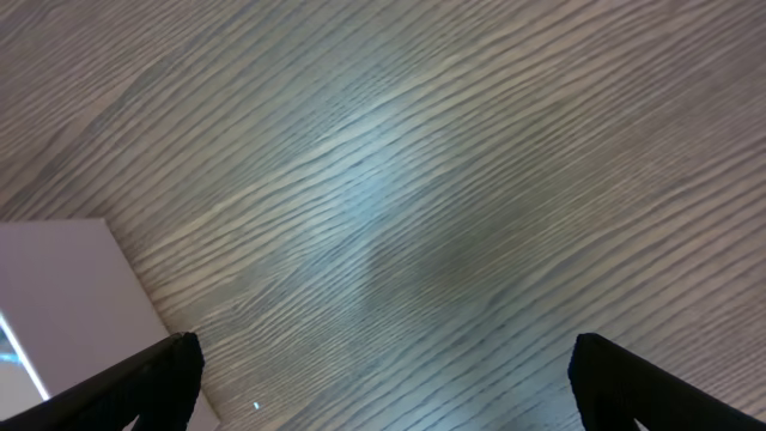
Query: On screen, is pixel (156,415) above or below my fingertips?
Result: Below.
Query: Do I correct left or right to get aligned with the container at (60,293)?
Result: Left.
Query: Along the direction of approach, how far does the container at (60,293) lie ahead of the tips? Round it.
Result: 12 cm.
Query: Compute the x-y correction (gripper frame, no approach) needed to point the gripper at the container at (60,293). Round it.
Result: Left 20 cm, down 7 cm.
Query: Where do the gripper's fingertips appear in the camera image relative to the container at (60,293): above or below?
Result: Below.
